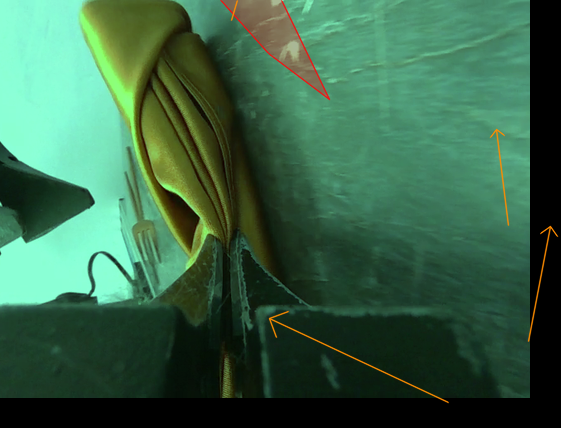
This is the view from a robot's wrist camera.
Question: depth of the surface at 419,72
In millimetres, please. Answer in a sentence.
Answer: The depth is 95 millimeters.

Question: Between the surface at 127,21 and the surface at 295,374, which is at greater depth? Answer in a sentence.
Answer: The surface at 127,21 is more distant.

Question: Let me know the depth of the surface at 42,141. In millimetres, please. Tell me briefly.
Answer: Depth: 618 millimeters.

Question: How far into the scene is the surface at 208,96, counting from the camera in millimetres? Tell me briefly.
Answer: Roughly 166 millimeters from the viewpoint.

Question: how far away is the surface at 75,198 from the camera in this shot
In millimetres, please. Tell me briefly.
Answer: 249 millimeters or so.

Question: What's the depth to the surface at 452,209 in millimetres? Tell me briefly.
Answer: Somewhere near 92 millimeters.

